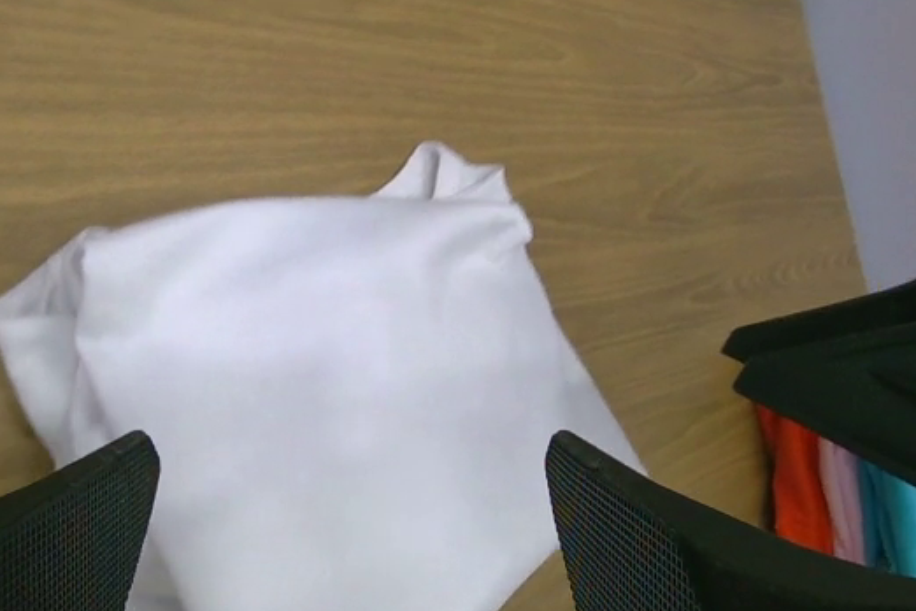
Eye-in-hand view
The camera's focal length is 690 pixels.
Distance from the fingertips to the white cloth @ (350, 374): 13.1 cm.
